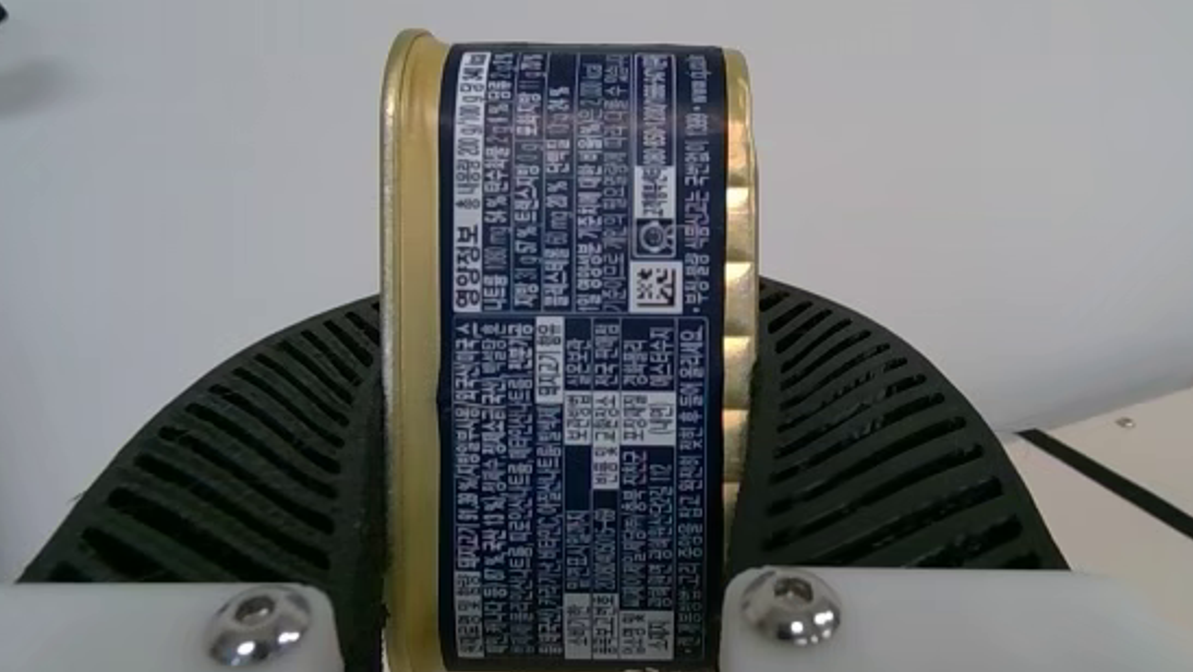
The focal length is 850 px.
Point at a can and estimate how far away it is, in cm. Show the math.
Position in the image: (572, 184)
Opposite edges: (384, 362), (753, 362)
Size in pixels = 753 - 384 = 369 px
Actual size ≈ 4.5 cm
Depth = focal length × actual size / size in pixels = 850 × 4.5 / 369 = 10.4 cm
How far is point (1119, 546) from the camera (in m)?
0.600
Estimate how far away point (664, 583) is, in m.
0.105
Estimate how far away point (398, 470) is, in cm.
10.3
